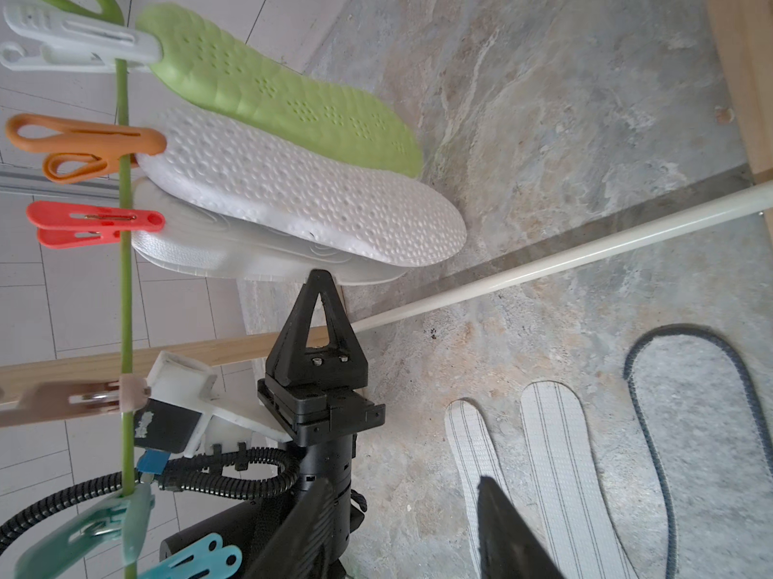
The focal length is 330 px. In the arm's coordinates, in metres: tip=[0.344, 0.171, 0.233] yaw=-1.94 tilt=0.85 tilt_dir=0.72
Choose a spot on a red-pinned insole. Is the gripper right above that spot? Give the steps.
Red-pinned insole: pixel (209, 250)
Going straight down, the gripper lands at: (604, 354)
Error right in the image ~ -0.145 m
Error up in the image ~ 0.068 m
Image right, in the arm's axes = (cos(yaw), sin(yaw)) = (cos(-1.94), sin(-1.94)) = (-0.361, -0.933)
Image up, in the arm's axes = (-sin(yaw), cos(yaw)) = (0.933, -0.361)
Move = error right * image right + error up * image up = -0.145 * (-0.361, -0.933) + 0.068 * (0.933, -0.361) = (0.116, 0.111) m
New position = tip + move = (0.344, 0.171) + (0.116, 0.111) = (0.460, 0.282) m
Length of the move = sqrt(0.116**2 + 0.111**2) = 0.161 m
Lined up (within 0.02 m)? 0.161 >= 0.02, so no
